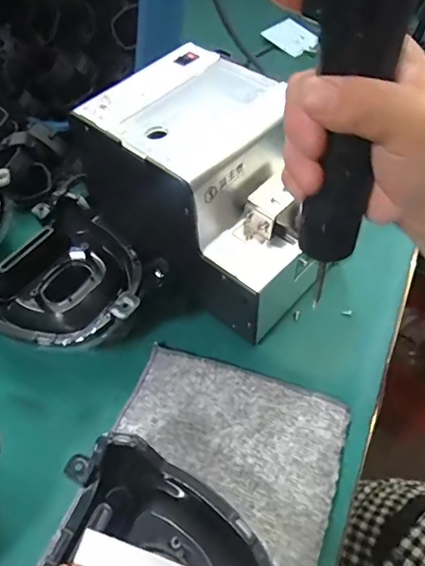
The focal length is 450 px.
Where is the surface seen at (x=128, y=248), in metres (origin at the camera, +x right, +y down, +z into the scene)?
(-0.071, -0.029, 0.379)

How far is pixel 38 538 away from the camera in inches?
11.54

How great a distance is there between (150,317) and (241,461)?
13.4 centimetres

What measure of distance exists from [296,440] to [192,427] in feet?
0.242

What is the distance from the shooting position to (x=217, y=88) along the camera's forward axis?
33.7cm

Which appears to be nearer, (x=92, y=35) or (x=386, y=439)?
(x=92, y=35)

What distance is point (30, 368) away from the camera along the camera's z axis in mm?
363

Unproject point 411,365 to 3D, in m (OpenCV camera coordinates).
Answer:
(0.392, 0.162, 0.883)

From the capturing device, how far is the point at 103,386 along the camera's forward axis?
0.350 meters

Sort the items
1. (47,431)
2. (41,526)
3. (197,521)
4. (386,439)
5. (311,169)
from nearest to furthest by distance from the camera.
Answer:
(311,169)
(197,521)
(41,526)
(47,431)
(386,439)

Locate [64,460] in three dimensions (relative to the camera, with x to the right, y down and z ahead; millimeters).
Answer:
(-106, 127, 320)

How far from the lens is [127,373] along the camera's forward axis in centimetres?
35.3

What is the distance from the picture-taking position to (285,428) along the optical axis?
0.320m

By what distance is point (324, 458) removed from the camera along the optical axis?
303 mm

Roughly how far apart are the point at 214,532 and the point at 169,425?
83mm

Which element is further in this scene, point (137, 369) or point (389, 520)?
point (389, 520)

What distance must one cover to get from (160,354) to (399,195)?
0.218m

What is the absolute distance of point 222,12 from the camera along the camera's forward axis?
44.1 cm

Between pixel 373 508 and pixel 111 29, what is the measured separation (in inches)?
23.08

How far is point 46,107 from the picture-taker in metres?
0.474

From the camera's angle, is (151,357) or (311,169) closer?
(311,169)

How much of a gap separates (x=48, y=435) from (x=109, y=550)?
13.6 cm

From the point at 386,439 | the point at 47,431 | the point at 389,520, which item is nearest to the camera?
the point at 47,431
